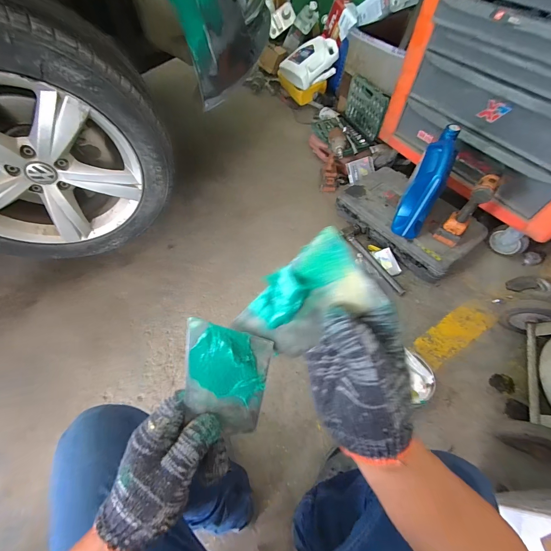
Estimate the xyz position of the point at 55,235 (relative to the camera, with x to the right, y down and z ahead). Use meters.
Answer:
(-0.630, -0.113, 0.769)

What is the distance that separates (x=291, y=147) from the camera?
4.506 ft

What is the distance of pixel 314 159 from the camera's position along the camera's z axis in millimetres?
1355

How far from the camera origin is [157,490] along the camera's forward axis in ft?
0.71

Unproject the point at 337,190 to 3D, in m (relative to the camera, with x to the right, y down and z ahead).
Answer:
(0.283, -0.395, 1.314)

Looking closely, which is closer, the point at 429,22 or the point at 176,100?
the point at 429,22

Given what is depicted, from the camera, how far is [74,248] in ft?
2.68

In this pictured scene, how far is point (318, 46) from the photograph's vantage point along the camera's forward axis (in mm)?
1452

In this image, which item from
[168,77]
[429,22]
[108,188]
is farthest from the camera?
[168,77]

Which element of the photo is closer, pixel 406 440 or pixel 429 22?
pixel 406 440

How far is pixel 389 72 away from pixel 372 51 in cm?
11.2

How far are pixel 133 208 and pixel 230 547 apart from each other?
0.91 meters

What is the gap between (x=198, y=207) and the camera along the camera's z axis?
3.847 feet

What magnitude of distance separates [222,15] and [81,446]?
89.4cm

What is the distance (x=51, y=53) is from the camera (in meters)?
0.47

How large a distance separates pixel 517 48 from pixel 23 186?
136.0 cm

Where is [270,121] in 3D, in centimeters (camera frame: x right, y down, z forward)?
(-3.2, -78.3, 142.2)

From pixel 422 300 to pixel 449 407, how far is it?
362mm

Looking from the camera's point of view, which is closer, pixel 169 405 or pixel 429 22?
pixel 169 405

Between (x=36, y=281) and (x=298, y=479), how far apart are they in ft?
3.56

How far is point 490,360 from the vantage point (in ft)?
2.93

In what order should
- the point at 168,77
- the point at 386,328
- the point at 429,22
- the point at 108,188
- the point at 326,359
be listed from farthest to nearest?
1. the point at 168,77
2. the point at 429,22
3. the point at 108,188
4. the point at 326,359
5. the point at 386,328

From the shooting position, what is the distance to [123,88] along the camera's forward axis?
1.837 feet
